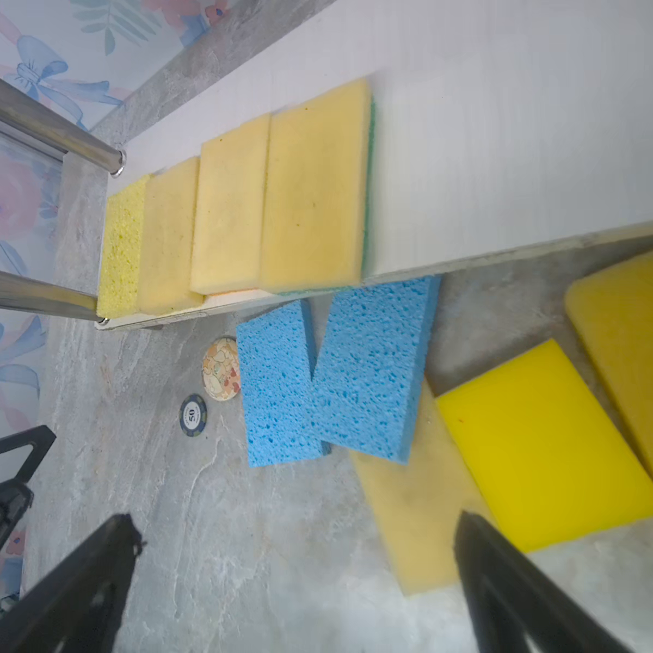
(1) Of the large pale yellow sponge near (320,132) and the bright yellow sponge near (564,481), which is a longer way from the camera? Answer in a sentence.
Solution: Between the large pale yellow sponge near (320,132) and the bright yellow sponge near (564,481), the one lying at greater depth is the large pale yellow sponge.
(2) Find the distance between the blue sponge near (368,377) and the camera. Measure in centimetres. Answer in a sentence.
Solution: In camera coordinates, the blue sponge near (368,377) has a depth of 24 cm.
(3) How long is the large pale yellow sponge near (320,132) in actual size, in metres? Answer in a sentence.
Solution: The length of the large pale yellow sponge near (320,132) is about 0.12 m.
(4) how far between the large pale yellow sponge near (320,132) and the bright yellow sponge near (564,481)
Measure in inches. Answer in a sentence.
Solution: The distance from the large pale yellow sponge near (320,132) to the bright yellow sponge near (564,481) is 9 in.
